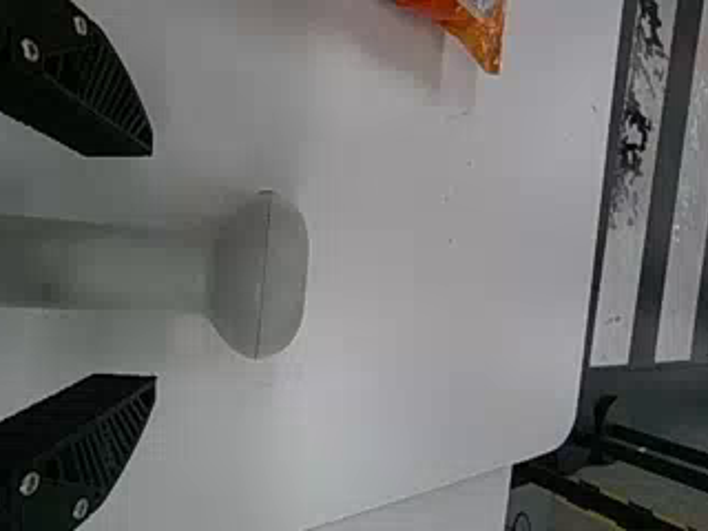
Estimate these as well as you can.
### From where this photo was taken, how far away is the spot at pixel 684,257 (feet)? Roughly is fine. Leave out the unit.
9

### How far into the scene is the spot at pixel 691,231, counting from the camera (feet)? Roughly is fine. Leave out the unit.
9

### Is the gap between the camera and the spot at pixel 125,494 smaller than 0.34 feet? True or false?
false

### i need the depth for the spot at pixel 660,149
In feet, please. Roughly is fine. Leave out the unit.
8

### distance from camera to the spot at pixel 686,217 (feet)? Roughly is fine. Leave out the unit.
9

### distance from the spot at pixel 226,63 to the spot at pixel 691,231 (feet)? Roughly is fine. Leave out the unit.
11

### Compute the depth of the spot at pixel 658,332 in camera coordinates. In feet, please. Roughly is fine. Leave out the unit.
9

